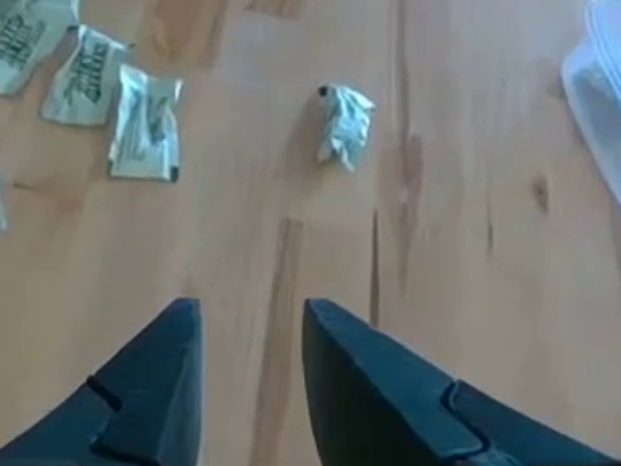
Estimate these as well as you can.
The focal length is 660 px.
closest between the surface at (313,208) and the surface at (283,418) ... surface at (283,418)
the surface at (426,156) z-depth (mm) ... 340
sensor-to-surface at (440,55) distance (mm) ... 379
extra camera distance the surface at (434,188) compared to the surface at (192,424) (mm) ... 249
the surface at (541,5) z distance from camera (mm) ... 423
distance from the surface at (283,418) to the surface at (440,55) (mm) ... 226
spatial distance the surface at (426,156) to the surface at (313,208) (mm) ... 70
